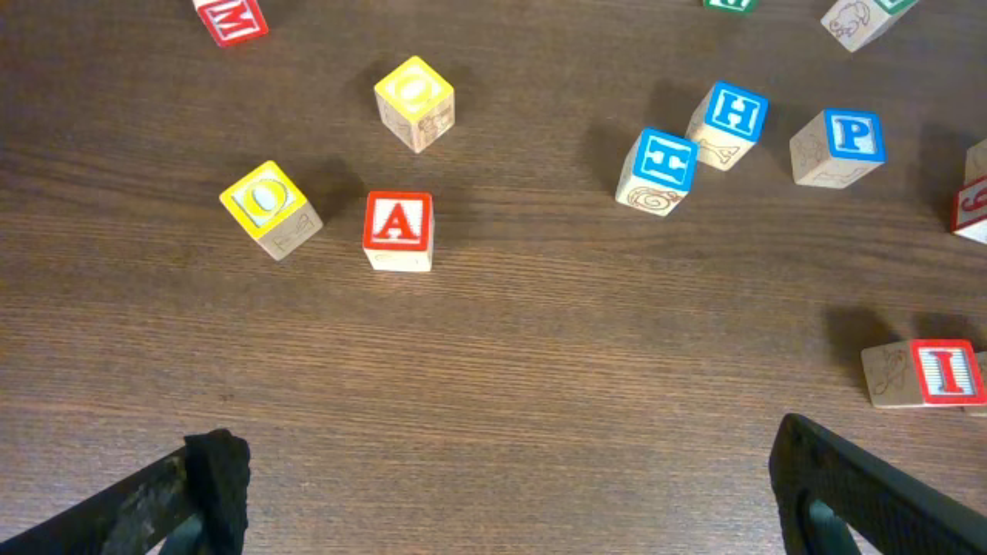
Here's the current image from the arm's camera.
Q: Would a 55 mm slot accommodate the block at x=266, y=201 widthwise?
A: yes
Q: What's the depth to the block at x=266, y=201 (millimetres)? A rough figure will do.
A: roughly 235 mm
